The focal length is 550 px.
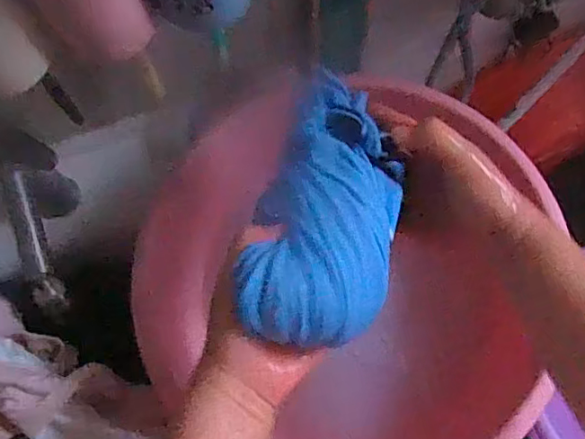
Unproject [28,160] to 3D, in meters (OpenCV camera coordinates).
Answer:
(-0.215, -0.048, 0.464)

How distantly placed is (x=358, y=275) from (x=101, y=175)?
447 millimetres

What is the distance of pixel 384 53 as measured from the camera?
687 millimetres

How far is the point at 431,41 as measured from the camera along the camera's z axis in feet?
2.14

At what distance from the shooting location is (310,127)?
0.37 metres

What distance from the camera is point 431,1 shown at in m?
0.64

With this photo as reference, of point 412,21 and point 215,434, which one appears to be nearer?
point 215,434

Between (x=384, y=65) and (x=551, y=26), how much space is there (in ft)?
0.86

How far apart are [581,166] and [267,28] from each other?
861 mm

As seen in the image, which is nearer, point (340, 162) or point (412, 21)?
point (340, 162)

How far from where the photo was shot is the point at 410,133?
0.38 m

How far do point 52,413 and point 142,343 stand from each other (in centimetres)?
7.9

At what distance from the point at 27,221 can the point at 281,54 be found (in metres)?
0.29

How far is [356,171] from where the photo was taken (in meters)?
0.36

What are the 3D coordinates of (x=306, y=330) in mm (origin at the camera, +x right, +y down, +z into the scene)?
(9, 66, 329)

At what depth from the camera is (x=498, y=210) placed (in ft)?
1.20

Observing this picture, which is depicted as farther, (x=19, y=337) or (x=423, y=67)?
(x=423, y=67)

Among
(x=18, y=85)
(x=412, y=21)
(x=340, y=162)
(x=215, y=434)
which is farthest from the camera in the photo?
(x=412, y=21)

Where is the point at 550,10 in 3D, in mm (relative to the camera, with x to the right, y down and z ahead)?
(348, -282, 732)

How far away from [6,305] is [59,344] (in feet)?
0.26

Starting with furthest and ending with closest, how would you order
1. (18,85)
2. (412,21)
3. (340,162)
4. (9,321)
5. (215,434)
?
1. (412,21)
2. (9,321)
3. (18,85)
4. (340,162)
5. (215,434)

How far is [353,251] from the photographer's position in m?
0.34

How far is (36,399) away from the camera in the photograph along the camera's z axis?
41.4 cm
